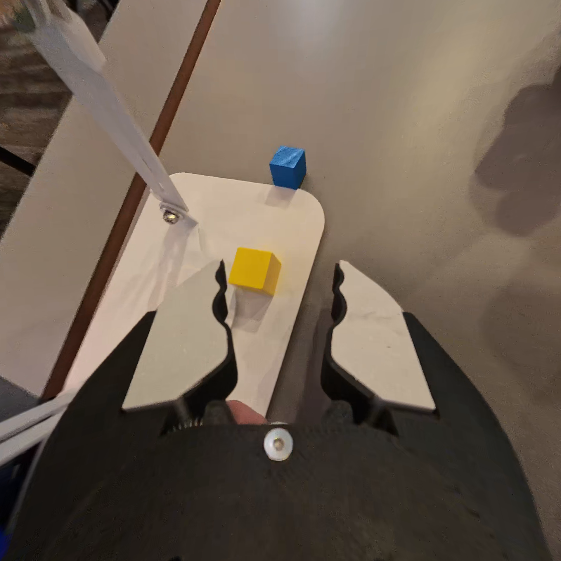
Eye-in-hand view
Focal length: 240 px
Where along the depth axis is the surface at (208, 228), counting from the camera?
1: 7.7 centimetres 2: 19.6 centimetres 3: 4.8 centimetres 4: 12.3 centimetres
2
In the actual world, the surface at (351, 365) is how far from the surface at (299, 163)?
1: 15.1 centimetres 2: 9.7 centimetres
1
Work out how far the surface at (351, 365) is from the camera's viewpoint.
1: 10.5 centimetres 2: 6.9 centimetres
2
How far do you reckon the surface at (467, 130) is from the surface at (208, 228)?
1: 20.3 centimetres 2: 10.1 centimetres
1
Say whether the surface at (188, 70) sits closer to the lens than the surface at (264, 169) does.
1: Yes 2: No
2
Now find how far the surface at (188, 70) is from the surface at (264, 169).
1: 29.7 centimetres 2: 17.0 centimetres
2
